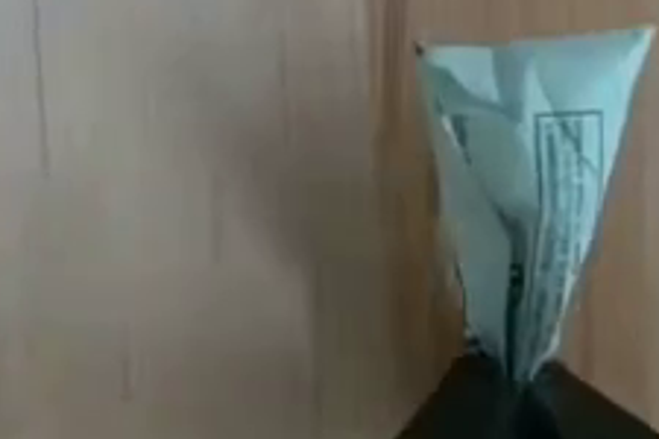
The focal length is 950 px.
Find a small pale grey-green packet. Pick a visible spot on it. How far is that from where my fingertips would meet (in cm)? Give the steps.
Where the fingertips would meet: pixel (524, 392), depth ≈ 10.9 cm
Small pale grey-green packet: pixel (525, 182), depth ≈ 9.9 cm
Forward = object depth − fingertip depth = 9.9 − 10.9 = -1.0 cm
Right of the fingertips ≈ -0.1 cm
Down from the fingertips ≈ -2.4 cm
Straight-line distance = √(forward² + right² + down²) = √((-1.0)² + (-0.1)² + (-2.4)²) = 2.6 cm
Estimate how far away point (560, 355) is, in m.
0.113
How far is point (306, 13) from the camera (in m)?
0.108
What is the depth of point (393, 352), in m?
0.110
